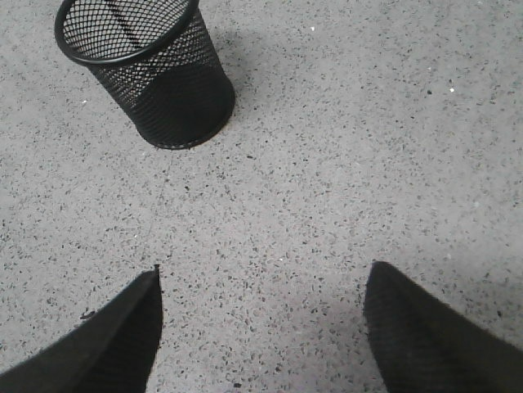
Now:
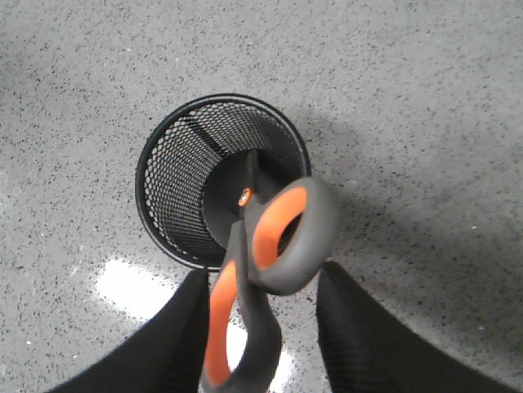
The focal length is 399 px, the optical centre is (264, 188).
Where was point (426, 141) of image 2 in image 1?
[315, 21]
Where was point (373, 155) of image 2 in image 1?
[277, 43]
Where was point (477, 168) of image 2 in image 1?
[360, 26]
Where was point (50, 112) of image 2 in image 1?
out of view
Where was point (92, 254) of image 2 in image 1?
[38, 188]
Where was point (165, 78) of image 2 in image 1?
hidden
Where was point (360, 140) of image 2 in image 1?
[264, 36]
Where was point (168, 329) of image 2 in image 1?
on the gripper
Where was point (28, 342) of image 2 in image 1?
out of view
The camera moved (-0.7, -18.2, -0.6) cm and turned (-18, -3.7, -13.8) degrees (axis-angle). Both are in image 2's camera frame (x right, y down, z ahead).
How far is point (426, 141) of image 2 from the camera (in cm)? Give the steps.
Same point in image 1: (315, 21)
Lens distortion: small
Without the rotation = (315, 21) rotated by (18, 3.7, 13.8) degrees = (420, -132)
Disparity in y = -132 - 141 = -273 px
Pixels from centre = -132 - 188 = -320 px
Depth = (focal length * move down - pixels from centre * move ahead) / disparity = (399 * (-18.2) - (-320) * (-0.6)) / (-273) = (-7261.8 - 192) / (-273) = -7453.8 / (-273) = 27.3 cm
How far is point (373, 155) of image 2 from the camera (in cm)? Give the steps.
Same point in image 1: (277, 43)
Lens distortion: small
Without the rotation = (277, 43) rotated by (18, 3.7, 13.8) degrees = (366, -111)
Disparity in y = -111 - 155 = -266 px
Pixels from centre = -111 - 188 = -299 px
Depth = (focal length * move down - pixels from centre * move ahead) / disparity = (399 * (-18.2) - (-299) * (-0.6)) / (-266) = (-7261.8 - 179.4) / (-266) = -7441.2 / (-266) = 28.0 cm
